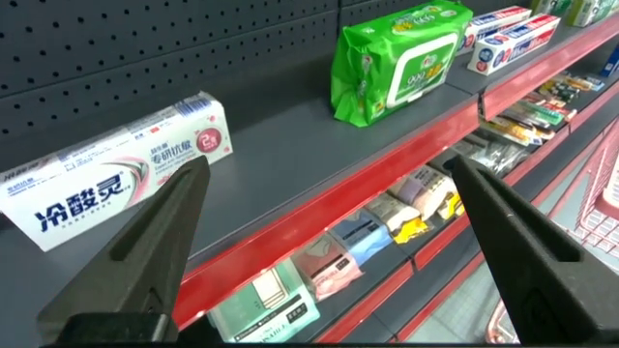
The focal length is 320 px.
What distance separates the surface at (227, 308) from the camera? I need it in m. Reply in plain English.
0.575 meters, roughly.

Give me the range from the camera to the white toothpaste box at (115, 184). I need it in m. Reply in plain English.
I'd say 0.286 meters.

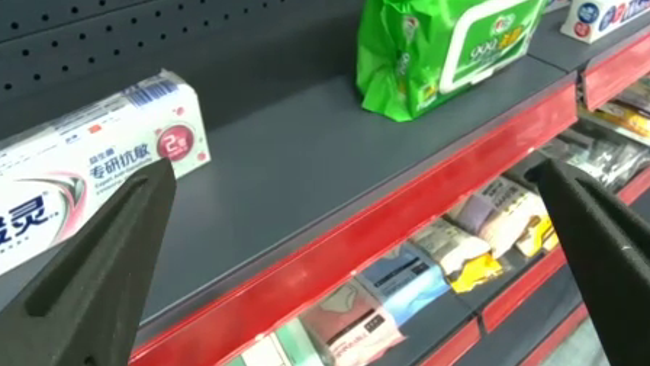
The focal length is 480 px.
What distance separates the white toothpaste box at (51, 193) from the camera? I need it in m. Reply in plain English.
0.292 meters, roughly.

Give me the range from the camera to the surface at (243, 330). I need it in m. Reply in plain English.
I'd say 0.291 meters.

